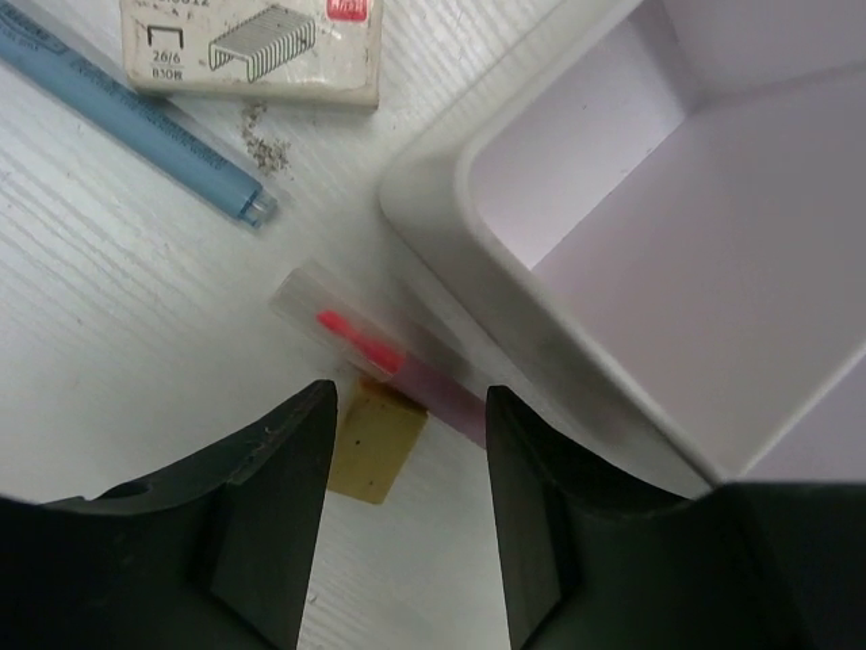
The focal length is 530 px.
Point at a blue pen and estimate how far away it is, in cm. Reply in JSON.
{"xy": [31, 48], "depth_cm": 11.0}
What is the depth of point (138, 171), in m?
0.129
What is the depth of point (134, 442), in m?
0.150
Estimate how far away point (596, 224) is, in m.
0.148
